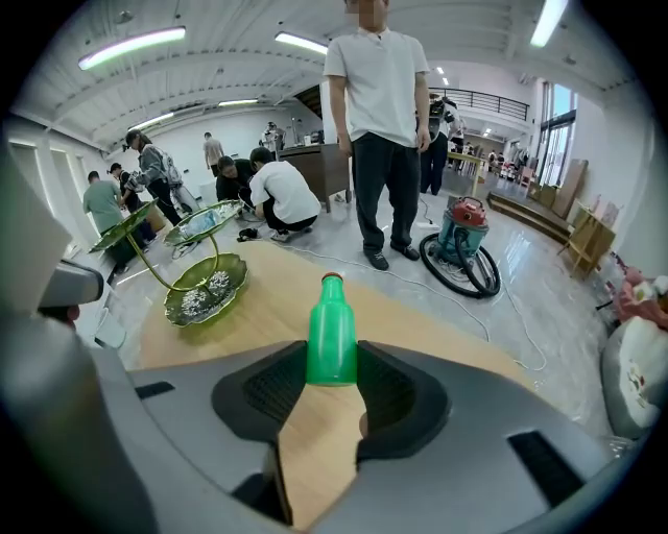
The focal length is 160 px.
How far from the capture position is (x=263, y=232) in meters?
1.563

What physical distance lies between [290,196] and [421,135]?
91.4cm

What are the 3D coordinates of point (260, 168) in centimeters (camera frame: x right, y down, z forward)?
(-62.2, -82.6, 115.8)

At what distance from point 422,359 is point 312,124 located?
711.6 centimetres

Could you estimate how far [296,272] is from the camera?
0.396 meters

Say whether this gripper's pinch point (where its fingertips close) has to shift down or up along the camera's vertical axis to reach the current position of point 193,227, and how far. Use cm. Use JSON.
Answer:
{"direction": "up", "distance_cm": 12.7}

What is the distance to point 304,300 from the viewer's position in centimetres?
32.7

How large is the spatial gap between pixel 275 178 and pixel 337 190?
2.930 ft

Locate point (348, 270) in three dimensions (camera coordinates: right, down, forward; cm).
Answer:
(10.0, 3.9, 105.6)

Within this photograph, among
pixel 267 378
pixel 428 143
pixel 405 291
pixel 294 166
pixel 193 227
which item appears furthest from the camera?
pixel 294 166

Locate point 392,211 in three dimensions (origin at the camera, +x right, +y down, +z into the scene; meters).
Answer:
(0.711, -0.641, 1.764)

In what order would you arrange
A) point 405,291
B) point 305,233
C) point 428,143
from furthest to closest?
1. point 305,233
2. point 405,291
3. point 428,143

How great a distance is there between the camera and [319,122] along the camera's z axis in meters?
4.597

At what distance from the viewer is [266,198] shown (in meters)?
1.134

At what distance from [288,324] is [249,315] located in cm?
9.3

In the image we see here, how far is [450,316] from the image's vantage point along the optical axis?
2.361ft

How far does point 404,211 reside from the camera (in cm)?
86.2

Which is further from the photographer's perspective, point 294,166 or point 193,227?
point 294,166

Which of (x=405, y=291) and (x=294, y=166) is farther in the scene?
(x=294, y=166)

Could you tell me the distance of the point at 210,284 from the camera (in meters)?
0.363

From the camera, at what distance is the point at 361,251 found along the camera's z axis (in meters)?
1.204

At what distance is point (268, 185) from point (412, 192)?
1.003 m

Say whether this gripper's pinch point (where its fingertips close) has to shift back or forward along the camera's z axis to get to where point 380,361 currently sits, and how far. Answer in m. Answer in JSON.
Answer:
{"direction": "back", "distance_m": 0.034}

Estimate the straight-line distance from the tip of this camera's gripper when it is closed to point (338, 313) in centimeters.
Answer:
2.2

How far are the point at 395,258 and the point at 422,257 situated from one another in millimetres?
206

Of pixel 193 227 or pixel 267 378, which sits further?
pixel 193 227

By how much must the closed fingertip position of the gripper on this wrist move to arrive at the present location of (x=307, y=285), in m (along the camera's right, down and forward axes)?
(-0.053, -0.006, 0.254)
